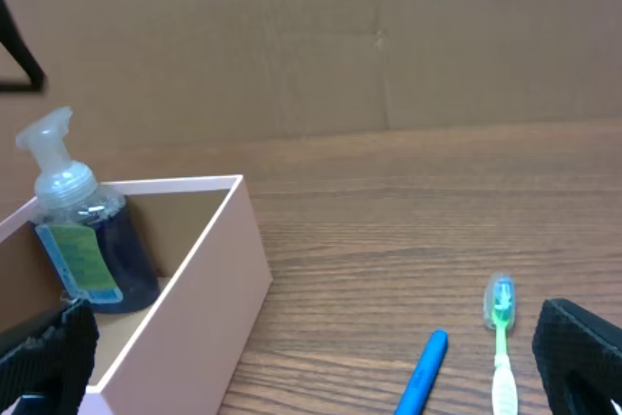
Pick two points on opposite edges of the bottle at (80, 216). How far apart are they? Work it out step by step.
Real size ≈ 17.0 cm
Opposite edges: (31, 124), (131, 311)
Size in pixels = √((131 - 31)² + (311 - 124)²) = 212 px
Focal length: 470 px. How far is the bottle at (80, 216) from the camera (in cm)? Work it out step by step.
Depth = focal length · real size / size in pixels = 470 · 17.0 / 212 = 37.7 cm
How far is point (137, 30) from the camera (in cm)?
65.6
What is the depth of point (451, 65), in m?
0.572
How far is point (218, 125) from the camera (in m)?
0.696
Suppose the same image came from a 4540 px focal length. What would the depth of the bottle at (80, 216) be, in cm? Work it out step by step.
Depth = focal length · real size / size in pixels = 4540 · 17.0 / 212 = 364.1 cm
